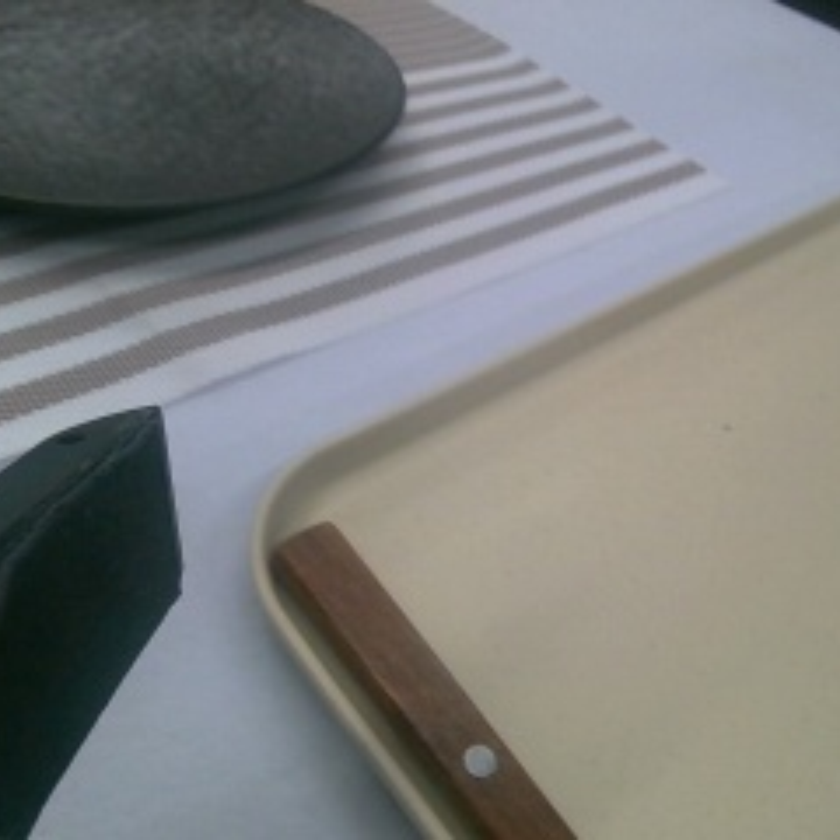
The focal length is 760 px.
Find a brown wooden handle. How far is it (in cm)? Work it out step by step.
Pixel: (407, 687)
Edges: (391, 719), (449, 674)
Size in the image = sqrt((449 - 391)^2 + (719 - 674)^2) = 73 px
True size: about 1.4 cm
Distance from the camera = focal length * true size / size in the image = 760 * 1.4 / 73 = 14.6 cm
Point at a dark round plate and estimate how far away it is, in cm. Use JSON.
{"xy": [92, 85], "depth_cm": 29.9}
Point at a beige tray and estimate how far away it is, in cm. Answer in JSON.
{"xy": [782, 509], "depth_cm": 21.5}
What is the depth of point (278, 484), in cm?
17.3
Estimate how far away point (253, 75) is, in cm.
32.5
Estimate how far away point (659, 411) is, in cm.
23.3
